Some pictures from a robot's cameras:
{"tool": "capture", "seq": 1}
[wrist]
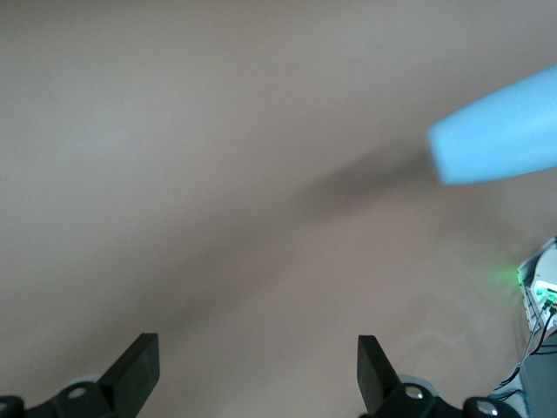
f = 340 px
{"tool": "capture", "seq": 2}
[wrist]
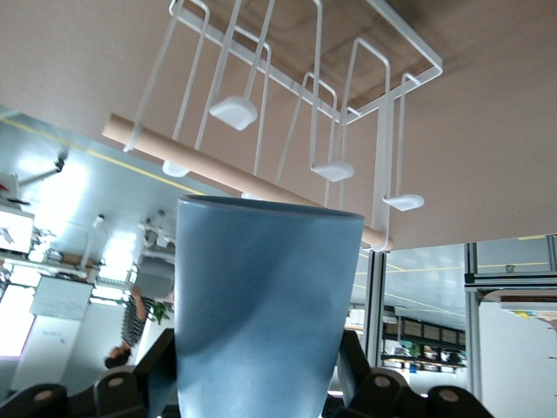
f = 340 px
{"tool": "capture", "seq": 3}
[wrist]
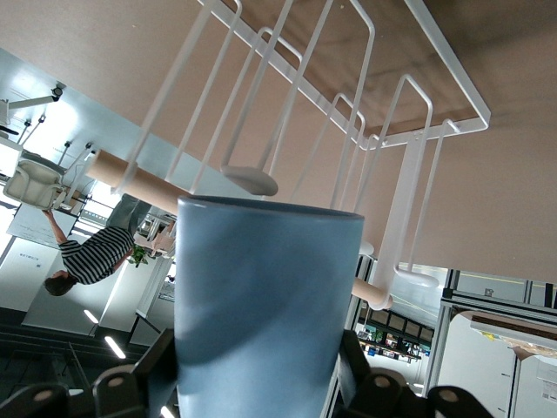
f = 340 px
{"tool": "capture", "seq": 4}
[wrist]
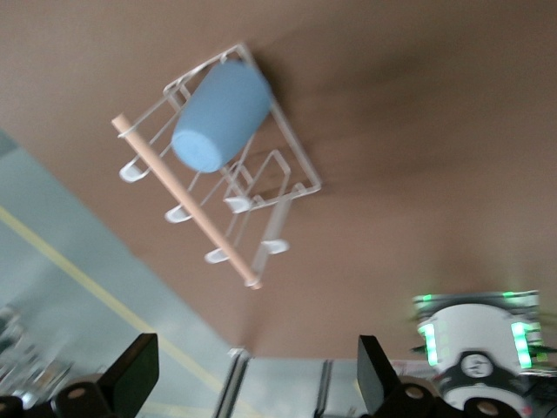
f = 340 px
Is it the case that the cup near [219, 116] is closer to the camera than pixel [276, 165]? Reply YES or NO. YES.
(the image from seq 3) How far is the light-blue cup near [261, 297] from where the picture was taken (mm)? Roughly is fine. Approximately 104 mm.
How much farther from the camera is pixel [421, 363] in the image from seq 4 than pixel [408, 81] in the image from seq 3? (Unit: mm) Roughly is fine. 543 mm.
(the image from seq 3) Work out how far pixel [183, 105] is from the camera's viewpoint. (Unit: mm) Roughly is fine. Approximately 453 mm.
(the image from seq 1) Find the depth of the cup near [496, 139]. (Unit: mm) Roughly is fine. Approximately 286 mm.
